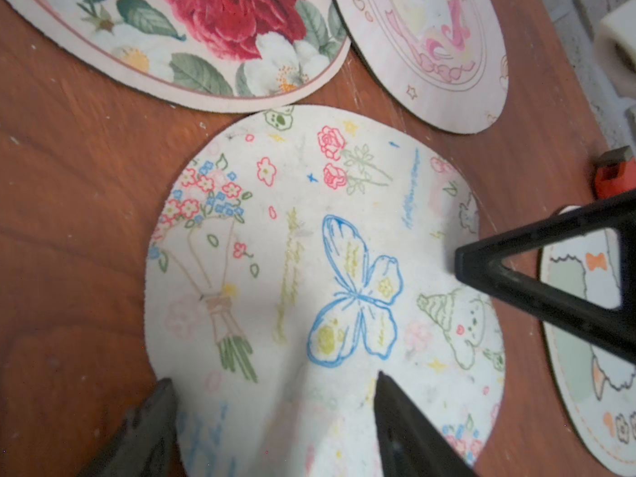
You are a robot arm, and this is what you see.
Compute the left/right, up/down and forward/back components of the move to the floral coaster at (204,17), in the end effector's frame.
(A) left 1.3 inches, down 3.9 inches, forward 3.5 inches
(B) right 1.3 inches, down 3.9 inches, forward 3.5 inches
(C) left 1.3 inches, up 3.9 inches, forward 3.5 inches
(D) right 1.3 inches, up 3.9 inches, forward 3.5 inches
C
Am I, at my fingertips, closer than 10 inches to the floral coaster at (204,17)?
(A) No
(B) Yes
B
